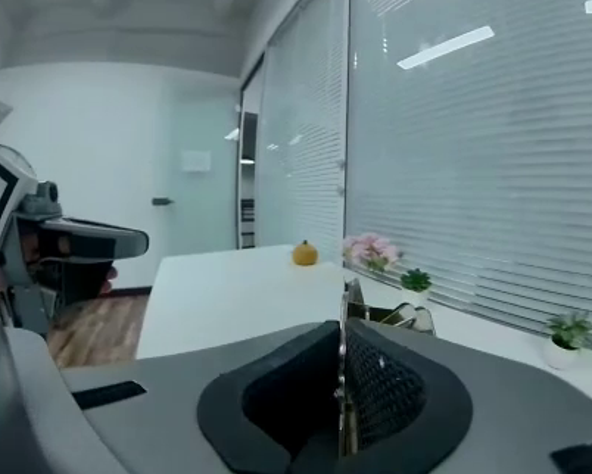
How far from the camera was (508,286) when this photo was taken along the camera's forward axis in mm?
313

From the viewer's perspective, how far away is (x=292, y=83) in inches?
43.74

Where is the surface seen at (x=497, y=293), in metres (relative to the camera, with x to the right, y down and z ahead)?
(0.397, 0.130, 0.336)

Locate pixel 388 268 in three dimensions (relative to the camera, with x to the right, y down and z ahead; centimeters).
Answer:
(23.1, 8.5, 53.2)

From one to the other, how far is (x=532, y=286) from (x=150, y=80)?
3.219 meters

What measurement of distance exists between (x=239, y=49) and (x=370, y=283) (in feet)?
10.267

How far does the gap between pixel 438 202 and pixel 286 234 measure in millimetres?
894

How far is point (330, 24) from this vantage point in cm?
75.1

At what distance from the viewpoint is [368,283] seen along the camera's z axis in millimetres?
628

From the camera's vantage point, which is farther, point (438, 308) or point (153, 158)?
point (153, 158)

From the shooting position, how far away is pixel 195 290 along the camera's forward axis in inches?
23.94

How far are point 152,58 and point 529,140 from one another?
3.236m

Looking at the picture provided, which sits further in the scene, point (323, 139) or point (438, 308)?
point (323, 139)

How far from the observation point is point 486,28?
9.41 inches

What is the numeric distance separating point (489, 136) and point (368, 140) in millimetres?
376

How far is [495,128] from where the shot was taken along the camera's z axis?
0.295 meters

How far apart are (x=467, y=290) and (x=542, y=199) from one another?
24.8 centimetres

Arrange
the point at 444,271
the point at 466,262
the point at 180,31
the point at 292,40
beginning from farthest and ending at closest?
the point at 180,31 > the point at 292,40 > the point at 444,271 > the point at 466,262

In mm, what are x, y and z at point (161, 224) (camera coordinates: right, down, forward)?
(-1445, -104, 2265)

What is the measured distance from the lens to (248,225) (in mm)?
2669

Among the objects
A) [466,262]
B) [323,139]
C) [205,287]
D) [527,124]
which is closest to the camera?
[527,124]

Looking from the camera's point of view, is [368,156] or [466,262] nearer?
[466,262]

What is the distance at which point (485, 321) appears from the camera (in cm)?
35.4
